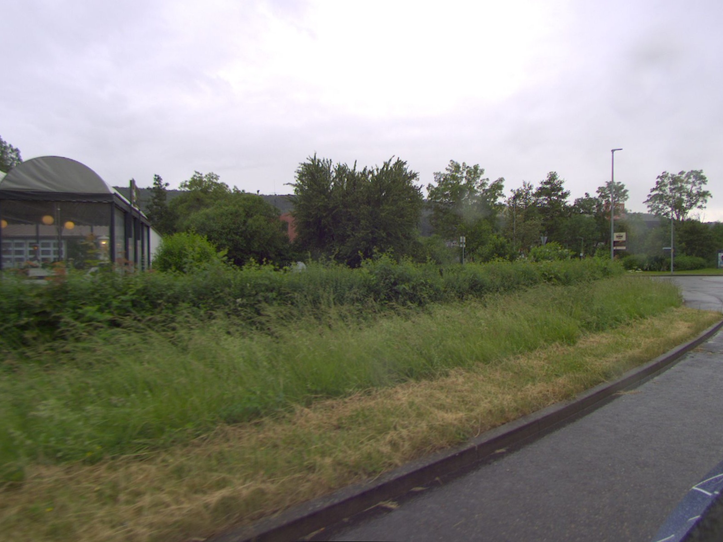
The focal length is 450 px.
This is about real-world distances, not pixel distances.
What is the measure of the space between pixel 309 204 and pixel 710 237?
221 ft

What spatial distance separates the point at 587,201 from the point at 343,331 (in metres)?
79.1

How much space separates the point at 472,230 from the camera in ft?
172

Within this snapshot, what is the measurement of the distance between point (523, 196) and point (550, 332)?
64627 mm

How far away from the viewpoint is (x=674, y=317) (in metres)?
11.7

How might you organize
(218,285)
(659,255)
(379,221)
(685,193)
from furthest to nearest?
(685,193) > (659,255) > (379,221) > (218,285)

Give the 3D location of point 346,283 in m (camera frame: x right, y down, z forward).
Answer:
(-0.25, 0.20, 7.50)

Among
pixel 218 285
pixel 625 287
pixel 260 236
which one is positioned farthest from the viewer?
pixel 260 236

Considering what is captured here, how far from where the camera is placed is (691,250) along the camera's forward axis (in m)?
67.4

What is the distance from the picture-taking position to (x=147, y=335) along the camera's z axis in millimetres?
4527

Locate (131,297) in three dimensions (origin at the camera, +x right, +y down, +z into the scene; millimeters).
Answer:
(-2754, 309, 5289)

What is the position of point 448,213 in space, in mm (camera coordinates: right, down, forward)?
(12075, -7770, 63016)

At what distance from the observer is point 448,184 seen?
213 feet

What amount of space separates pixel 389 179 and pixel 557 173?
58389mm

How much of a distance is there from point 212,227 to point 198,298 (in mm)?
17141

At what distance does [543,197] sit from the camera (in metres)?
78.9

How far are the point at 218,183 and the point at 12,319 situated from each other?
70.7m

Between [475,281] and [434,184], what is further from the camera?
[434,184]

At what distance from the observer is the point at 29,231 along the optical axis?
12624 mm

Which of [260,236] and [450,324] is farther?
[260,236]

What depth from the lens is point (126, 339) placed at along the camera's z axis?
187 inches

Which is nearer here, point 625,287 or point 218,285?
point 218,285

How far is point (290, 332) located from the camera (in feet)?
20.7
